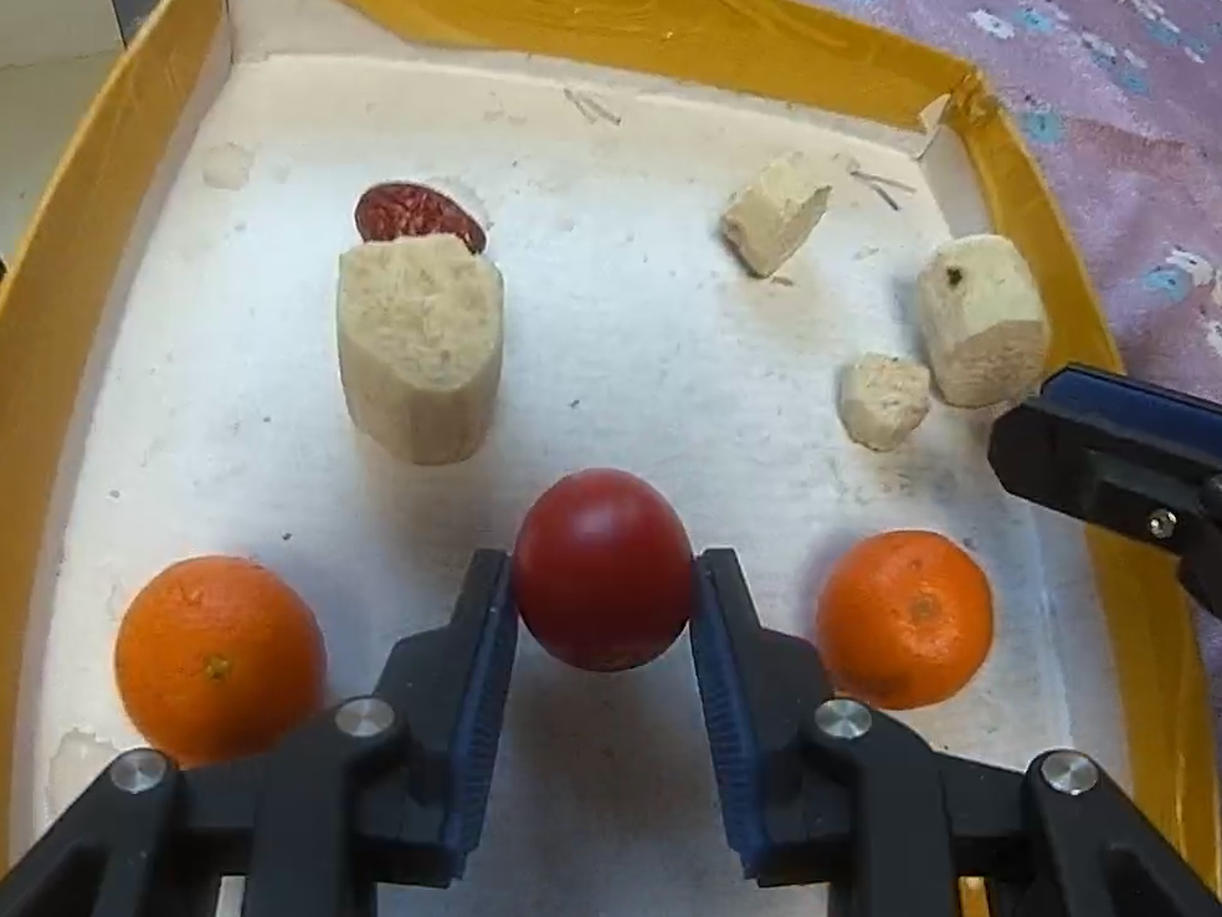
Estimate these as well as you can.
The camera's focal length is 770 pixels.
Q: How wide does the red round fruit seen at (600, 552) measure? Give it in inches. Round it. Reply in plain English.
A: I'd say 1 in.
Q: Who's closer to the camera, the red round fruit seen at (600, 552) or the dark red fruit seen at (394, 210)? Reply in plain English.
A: It looks like the red round fruit is nearer.
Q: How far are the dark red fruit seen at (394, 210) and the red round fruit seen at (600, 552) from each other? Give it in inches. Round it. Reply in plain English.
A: Close to 4 in.
